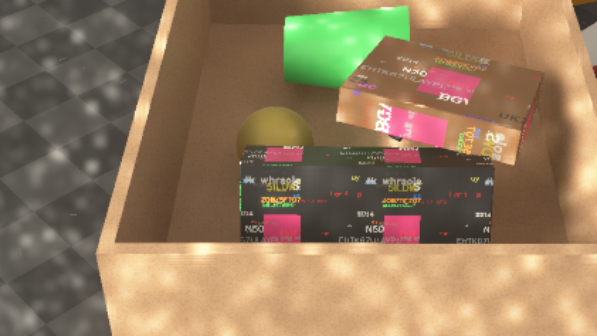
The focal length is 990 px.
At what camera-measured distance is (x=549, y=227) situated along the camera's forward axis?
710mm

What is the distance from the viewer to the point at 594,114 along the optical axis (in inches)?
24.56

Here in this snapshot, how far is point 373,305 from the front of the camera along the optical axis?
56.5 centimetres

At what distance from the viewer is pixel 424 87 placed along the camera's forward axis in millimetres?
663

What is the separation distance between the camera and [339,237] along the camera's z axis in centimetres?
63.6

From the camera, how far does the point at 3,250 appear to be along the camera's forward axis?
713 mm

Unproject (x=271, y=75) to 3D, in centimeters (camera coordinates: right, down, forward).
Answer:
(-2.3, -7.9, 85.1)

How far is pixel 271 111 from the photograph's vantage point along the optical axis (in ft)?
2.38

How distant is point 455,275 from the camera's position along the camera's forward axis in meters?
0.55

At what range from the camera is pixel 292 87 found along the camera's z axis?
83.9 centimetres
